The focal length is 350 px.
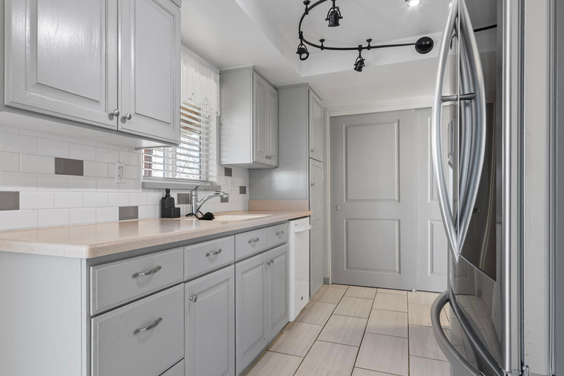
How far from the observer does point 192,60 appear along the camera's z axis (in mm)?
2650

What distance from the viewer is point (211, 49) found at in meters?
2.67

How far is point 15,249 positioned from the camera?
1.03 meters

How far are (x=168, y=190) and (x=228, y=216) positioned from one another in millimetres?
576

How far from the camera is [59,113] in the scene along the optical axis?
1248 mm

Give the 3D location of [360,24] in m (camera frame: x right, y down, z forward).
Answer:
(0.59, -1.27, 2.87)

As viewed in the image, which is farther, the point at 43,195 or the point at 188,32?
the point at 188,32

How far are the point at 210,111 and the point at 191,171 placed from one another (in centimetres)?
54

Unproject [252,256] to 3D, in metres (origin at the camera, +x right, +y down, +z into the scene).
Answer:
(-0.19, 0.43, 2.16)

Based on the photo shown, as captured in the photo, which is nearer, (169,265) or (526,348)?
(526,348)

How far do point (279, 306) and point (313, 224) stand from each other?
1.29 meters

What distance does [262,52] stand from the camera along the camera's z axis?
277 centimetres

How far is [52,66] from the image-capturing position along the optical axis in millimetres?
1215

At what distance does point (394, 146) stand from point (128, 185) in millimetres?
3251

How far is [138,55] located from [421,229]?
3678 mm

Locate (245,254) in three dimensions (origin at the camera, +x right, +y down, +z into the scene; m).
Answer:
(-0.22, 0.39, 2.05)

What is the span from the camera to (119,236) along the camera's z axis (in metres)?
1.23

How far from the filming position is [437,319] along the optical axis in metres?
1.18

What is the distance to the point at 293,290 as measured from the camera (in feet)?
9.60

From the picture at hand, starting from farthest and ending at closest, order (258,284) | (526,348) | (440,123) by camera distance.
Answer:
(258,284) → (440,123) → (526,348)

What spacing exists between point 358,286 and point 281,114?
232 centimetres

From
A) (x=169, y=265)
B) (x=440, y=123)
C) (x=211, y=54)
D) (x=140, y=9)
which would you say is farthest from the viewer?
(x=211, y=54)

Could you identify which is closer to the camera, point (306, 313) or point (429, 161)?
point (306, 313)
